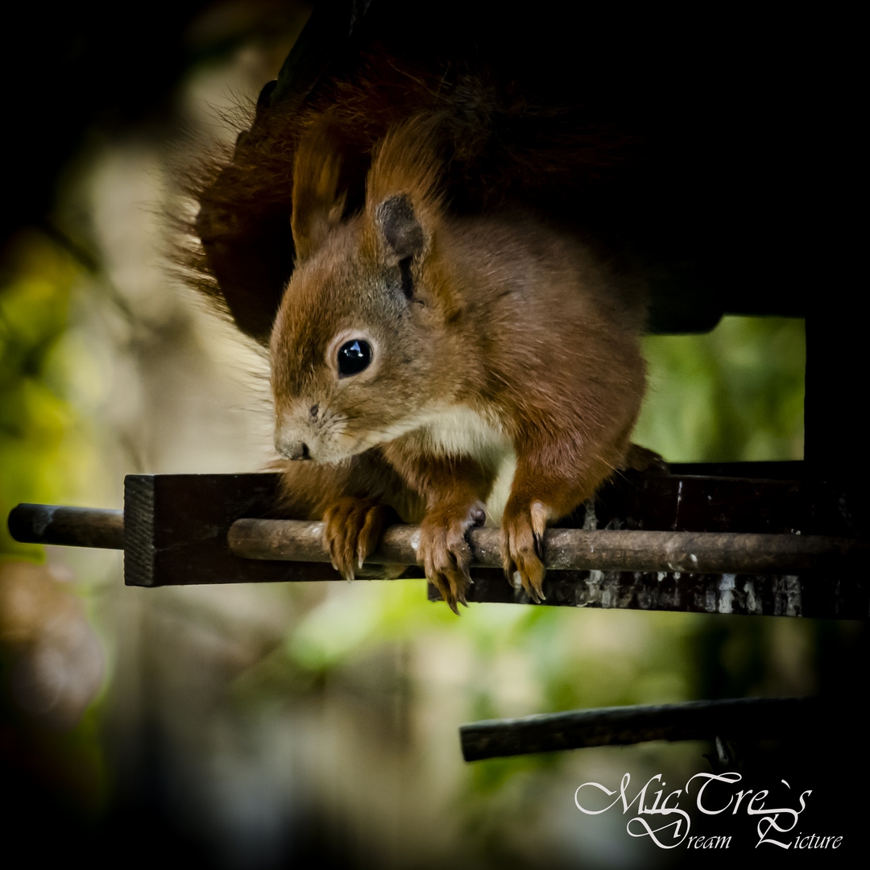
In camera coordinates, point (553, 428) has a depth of 370 mm.
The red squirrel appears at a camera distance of 366 mm.
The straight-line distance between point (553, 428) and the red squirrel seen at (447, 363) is 38 mm.
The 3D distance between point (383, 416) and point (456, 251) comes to 55 mm.
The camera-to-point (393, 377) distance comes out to 360 mm.
